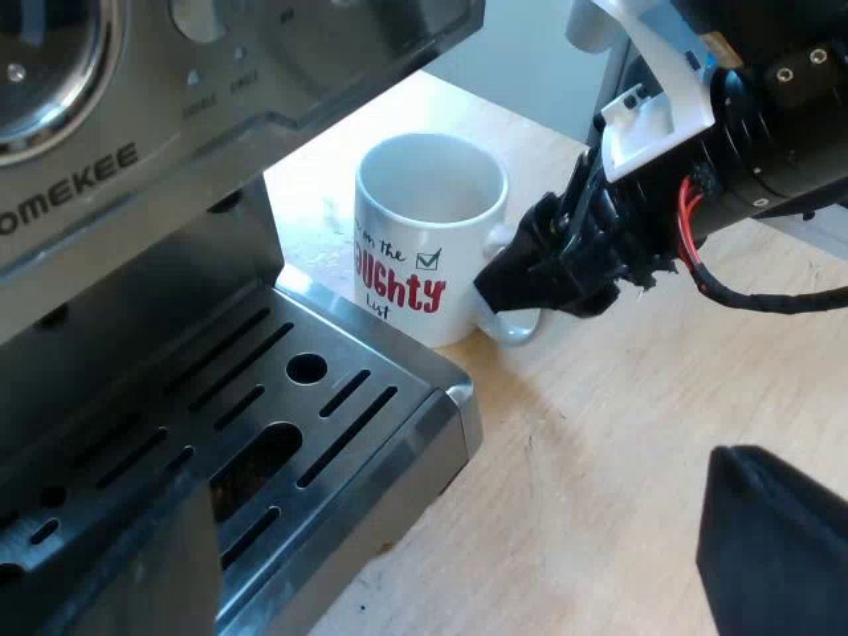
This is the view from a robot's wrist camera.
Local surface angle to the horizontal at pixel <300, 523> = 4°
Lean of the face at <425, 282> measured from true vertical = 2°
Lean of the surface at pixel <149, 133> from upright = 2°
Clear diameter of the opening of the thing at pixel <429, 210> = 78 mm
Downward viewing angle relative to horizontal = 46°
